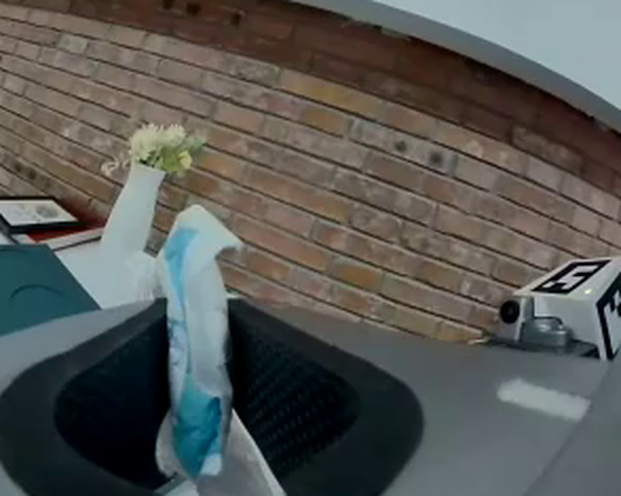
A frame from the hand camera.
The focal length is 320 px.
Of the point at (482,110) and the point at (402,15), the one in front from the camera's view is the point at (402,15).
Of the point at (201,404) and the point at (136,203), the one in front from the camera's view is the point at (201,404).
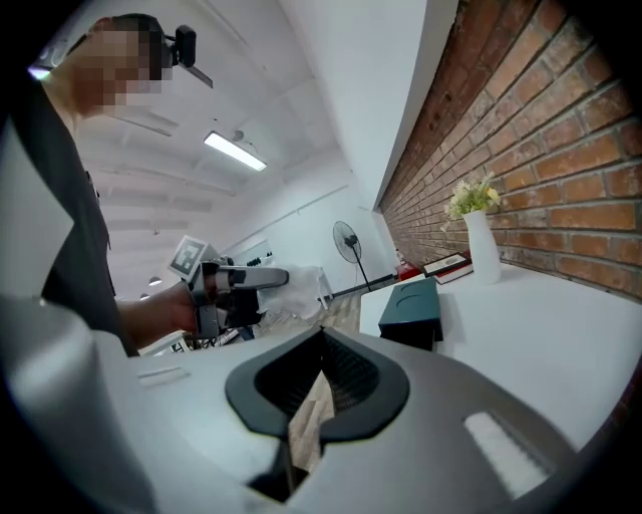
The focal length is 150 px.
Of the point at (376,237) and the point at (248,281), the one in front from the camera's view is the point at (248,281).
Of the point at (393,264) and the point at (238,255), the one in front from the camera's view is the point at (393,264).
